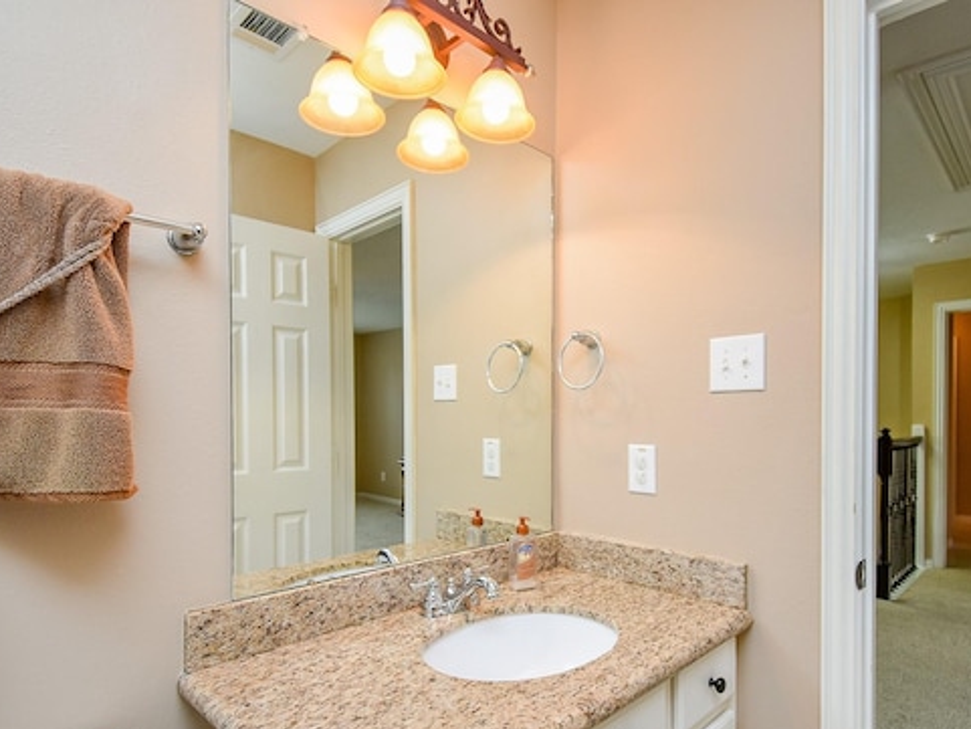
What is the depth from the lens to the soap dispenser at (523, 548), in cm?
139.6
